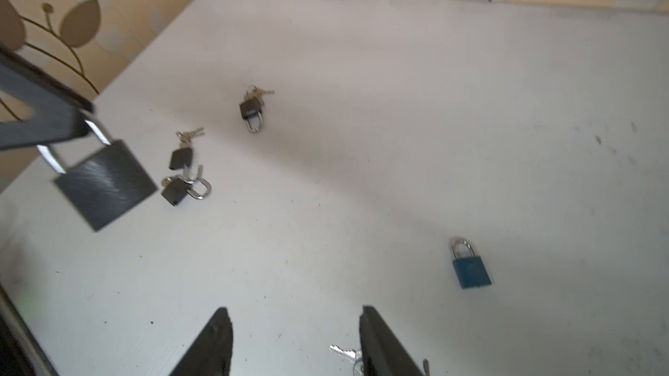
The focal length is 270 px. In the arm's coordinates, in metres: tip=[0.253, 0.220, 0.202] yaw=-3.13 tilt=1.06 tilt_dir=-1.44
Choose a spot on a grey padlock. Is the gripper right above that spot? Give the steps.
Grey padlock: at (108, 182)
Going straight down, the gripper lands at: (338, 343)
Gap right in the picture ≈ -0.078 m
Gap up in the picture ≈ 0.052 m
Picture right, in the arm's axes = (cos(yaw), sin(yaw)) = (cos(-3.13), sin(-3.13)) = (-1.000, -0.012)
Picture up, in the arm's axes = (-sin(yaw), cos(yaw)) = (0.012, -1.000)
Move = gap right × picture right + gap up × picture up = -0.078 × (-1.000, -0.012) + 0.052 × (0.012, -1.000) = (0.079, -0.051) m
Target = tip + move = (0.253, 0.220) + (0.079, -0.051) = (0.332, 0.169) m
Length of the move = √(0.079² + (-0.051)²) = 0.094 m
Lined up (within 0.02 m)? 0.094 ≥ 0.02, so no
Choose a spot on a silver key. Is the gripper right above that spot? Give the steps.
Silver key: at (351, 356)
Going straight down, the gripper lands at: (338, 343)
Gap right in the picture ≈ 0.012 m
Gap up in the picture ≈ -0.010 m
Picture right, in the arm's axes = (cos(yaw), sin(yaw)) = (cos(-3.13), sin(-3.13)) = (-1.000, -0.012)
Picture up, in the arm's axes = (-sin(yaw), cos(yaw)) = (0.012, -1.000)
Move = gap right × picture right + gap up × picture up = 0.012 × (-1.000, -0.012) + (-0.010) × (0.012, -1.000) = (-0.012, 0.010) m
Target = tip + move = (0.253, 0.220) + (-0.012, 0.010) = (0.241, 0.230) m
Length of the move = √((-0.012)² + 0.010²) = 0.016 m
Lined up (within 0.02 m)? 0.016 < 0.02, so yes
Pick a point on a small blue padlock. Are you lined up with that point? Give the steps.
Small blue padlock: at (469, 265)
Going straight down, the gripper lands at: (338, 343)
Gap right in the picture ≈ 0.129 m
Gap up in the picture ≈ 0.056 m
Picture right, in the arm's axes = (cos(yaw), sin(yaw)) = (cos(-3.13), sin(-3.13)) = (-1.000, -0.012)
Picture up, in the arm's axes = (-sin(yaw), cos(yaw)) = (0.012, -1.000)
Move = gap right × picture right + gap up × picture up = 0.129 × (-1.000, -0.012) + 0.056 × (0.012, -1.000) = (-0.128, -0.058) m
Target = tip + move = (0.253, 0.220) + (-0.128, -0.058) = (0.125, 0.162) m
Length of the move = √((-0.128)² + (-0.058)²) = 0.141 m
Lined up (within 0.02 m)? 0.141 ≥ 0.02, so no
